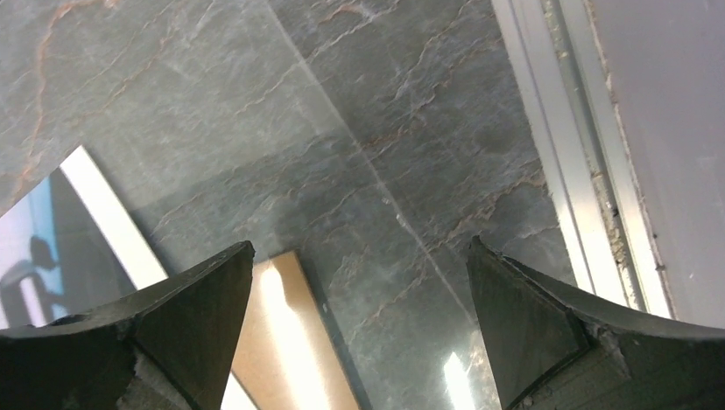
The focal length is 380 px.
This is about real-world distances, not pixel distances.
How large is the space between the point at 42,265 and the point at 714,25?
0.289m

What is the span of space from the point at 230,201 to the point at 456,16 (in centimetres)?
12.1

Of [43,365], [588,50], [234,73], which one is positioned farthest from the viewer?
[234,73]

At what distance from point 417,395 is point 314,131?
0.402 feet

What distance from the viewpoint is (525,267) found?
0.366ft

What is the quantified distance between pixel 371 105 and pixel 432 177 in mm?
38

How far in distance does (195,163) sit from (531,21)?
0.491 feet

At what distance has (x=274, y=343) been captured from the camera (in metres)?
0.169

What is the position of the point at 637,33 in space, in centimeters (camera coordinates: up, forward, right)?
(6.0, 13.1, 9.6)

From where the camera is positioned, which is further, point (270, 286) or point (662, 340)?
point (270, 286)

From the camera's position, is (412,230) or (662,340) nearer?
(662,340)

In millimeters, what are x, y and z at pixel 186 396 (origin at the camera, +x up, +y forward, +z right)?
(-47, 92, -43)

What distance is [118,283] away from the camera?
0.178 m

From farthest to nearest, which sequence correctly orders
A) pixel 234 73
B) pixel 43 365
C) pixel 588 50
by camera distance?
pixel 234 73, pixel 588 50, pixel 43 365

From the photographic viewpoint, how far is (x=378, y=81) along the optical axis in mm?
152

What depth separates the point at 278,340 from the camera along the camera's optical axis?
16.9 centimetres

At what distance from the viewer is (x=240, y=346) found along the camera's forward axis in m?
0.171

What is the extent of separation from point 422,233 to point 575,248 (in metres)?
0.059

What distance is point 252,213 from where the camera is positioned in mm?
168

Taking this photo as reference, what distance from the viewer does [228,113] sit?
16.5 centimetres

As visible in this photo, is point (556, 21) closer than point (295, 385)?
Yes

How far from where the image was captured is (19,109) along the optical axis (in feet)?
0.603

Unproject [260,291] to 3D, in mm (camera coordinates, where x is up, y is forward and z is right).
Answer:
(-38, 168, -45)
